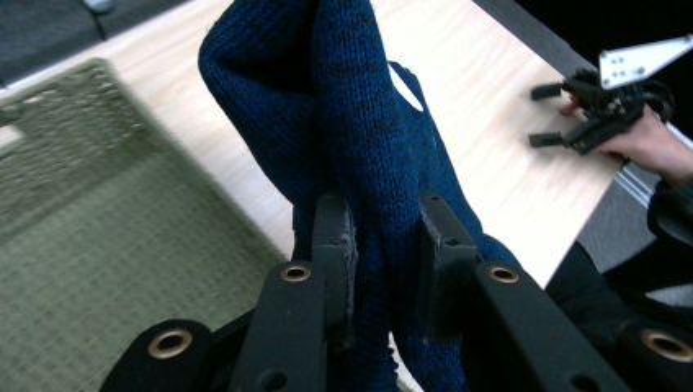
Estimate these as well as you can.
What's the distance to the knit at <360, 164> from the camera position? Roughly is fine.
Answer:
9 centimeters.
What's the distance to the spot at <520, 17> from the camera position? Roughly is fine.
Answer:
151 centimeters.
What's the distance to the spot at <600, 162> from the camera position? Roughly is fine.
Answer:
53 centimeters.
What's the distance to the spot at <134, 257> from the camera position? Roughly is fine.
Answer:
36 centimeters.
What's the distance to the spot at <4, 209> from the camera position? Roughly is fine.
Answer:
35 centimeters.
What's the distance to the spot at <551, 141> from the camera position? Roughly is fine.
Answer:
48 centimeters.
